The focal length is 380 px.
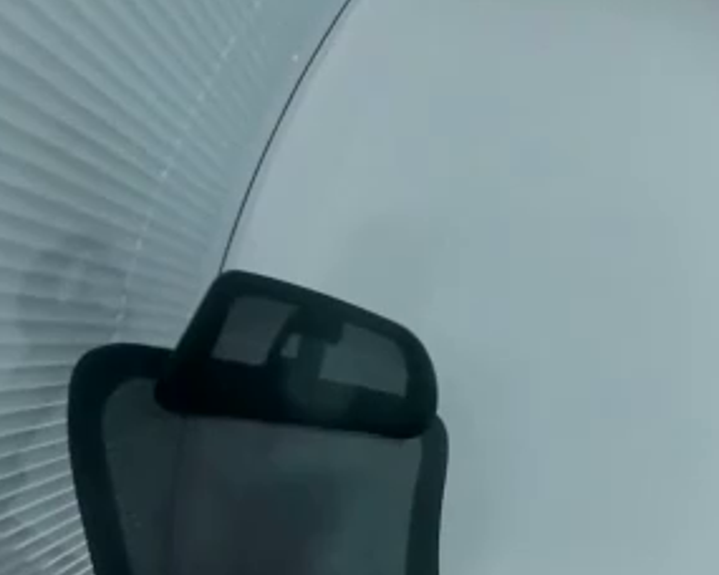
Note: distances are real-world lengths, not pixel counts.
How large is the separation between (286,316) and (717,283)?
0.986 meters

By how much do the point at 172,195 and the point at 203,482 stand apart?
35.5 centimetres

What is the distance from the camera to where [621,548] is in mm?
649

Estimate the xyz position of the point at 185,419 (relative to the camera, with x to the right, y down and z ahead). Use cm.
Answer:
(-19.9, 13.4, 41.0)

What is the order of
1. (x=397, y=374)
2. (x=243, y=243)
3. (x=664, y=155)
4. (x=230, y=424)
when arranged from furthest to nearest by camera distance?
(x=664, y=155) → (x=243, y=243) → (x=397, y=374) → (x=230, y=424)

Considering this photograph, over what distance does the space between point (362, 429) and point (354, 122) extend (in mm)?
682

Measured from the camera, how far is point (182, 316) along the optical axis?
1.964ft

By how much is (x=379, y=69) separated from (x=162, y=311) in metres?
0.714

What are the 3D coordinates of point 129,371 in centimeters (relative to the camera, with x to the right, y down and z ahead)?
(-24.7, 7.4, 39.5)

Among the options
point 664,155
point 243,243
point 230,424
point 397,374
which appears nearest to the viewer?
point 230,424

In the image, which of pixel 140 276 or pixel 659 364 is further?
pixel 659 364

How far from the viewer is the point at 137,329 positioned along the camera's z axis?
0.503 metres

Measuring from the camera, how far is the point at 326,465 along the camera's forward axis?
478mm

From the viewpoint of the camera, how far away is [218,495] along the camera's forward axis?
39.4 cm

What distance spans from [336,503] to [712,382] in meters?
0.939

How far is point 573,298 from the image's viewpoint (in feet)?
2.538

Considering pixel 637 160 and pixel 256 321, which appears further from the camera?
pixel 637 160

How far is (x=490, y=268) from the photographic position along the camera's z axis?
2.672ft

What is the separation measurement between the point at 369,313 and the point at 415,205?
0.378 meters

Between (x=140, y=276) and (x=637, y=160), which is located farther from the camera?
(x=637, y=160)

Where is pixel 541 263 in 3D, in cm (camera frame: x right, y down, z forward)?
(39.1, -7.0, 79.8)

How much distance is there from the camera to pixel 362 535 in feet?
1.465

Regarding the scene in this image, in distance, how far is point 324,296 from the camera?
1.775 feet
